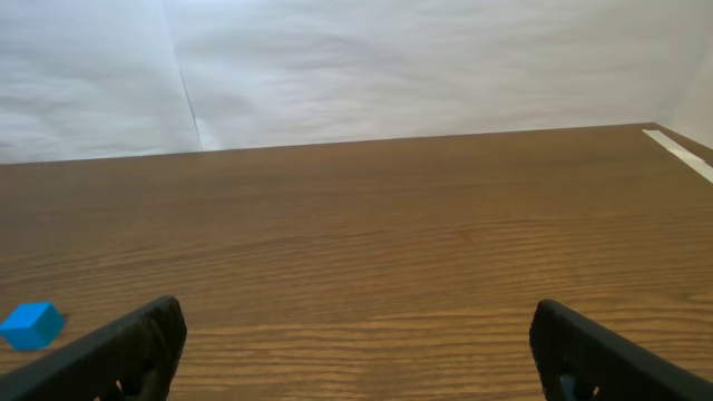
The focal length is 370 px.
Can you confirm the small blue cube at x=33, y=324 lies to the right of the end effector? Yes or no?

No

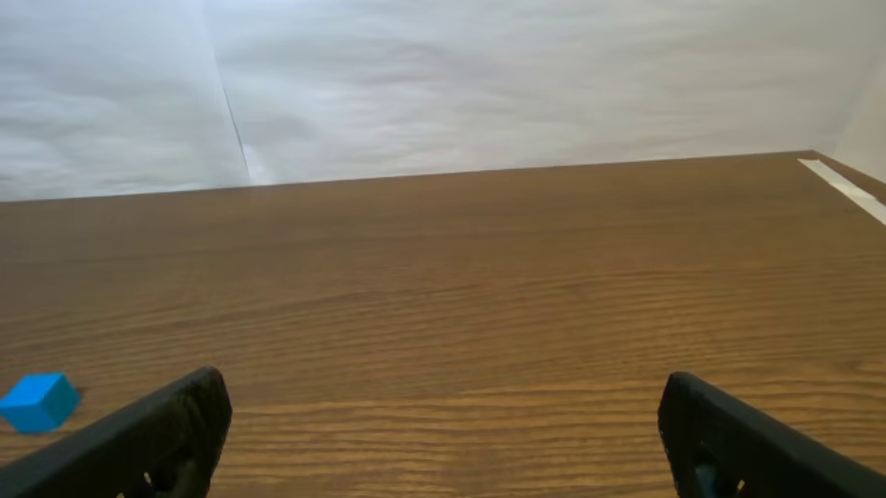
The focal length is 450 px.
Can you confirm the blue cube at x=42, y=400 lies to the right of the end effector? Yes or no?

No

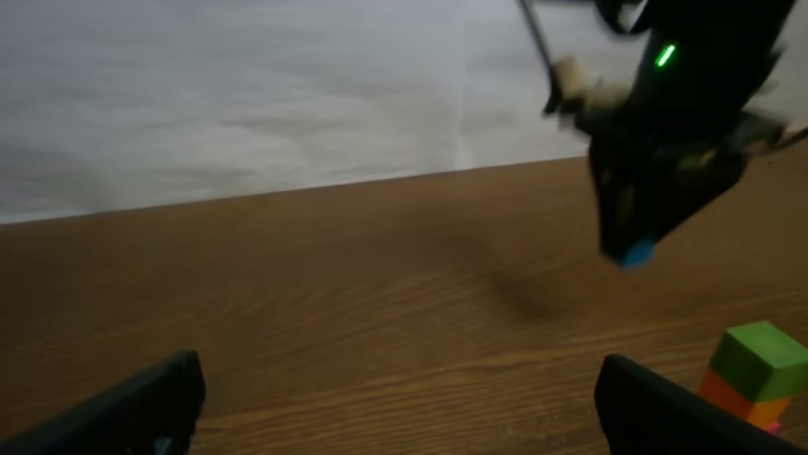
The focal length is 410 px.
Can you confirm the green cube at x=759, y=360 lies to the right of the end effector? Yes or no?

Yes

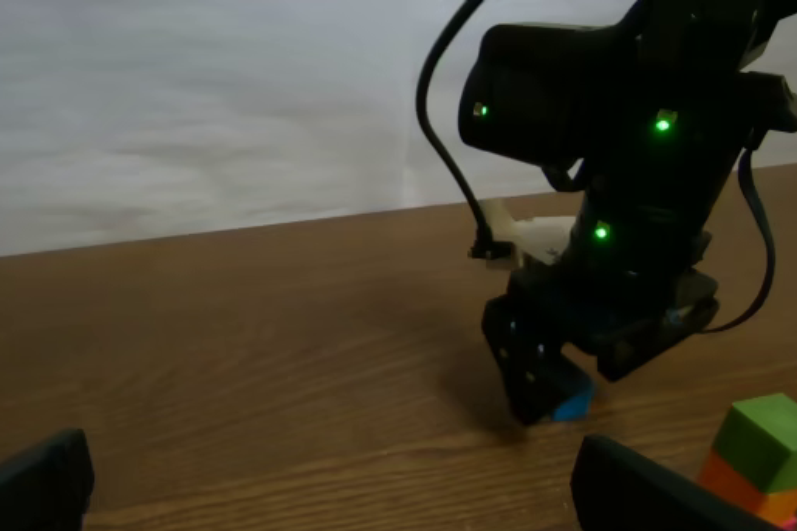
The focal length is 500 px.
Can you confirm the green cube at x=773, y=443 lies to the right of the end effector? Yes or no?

Yes

